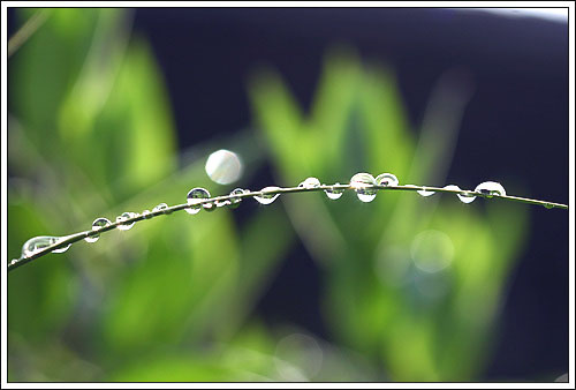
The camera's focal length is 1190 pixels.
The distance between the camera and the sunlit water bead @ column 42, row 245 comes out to 11.4 cm.
